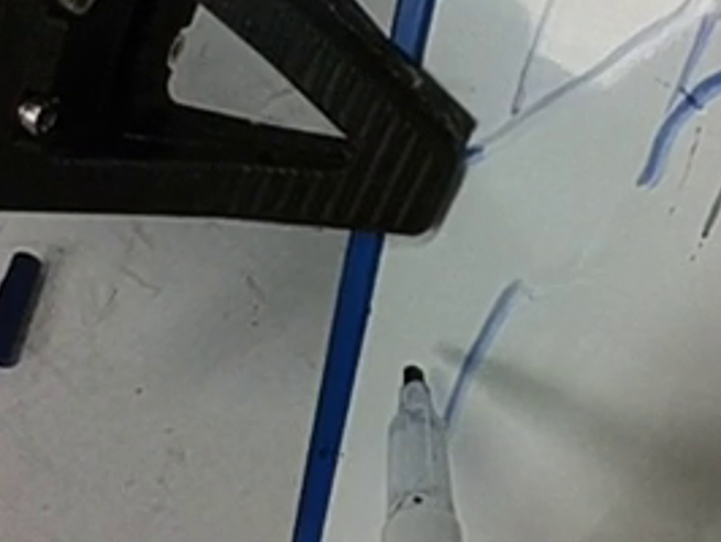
- point x=280, y=139 camera depth: 15.1 cm
- depth separation point x=9, y=147 to point x=250, y=499: 12.5 cm
- lens-to-point x=619, y=310 distance: 13.8 cm
- direct distance point x=77, y=191–point x=641, y=421: 9.6 cm
- real distance point x=280, y=139 to point x=9, y=147: 4.4 cm
- depth at point x=567, y=296: 14.1 cm
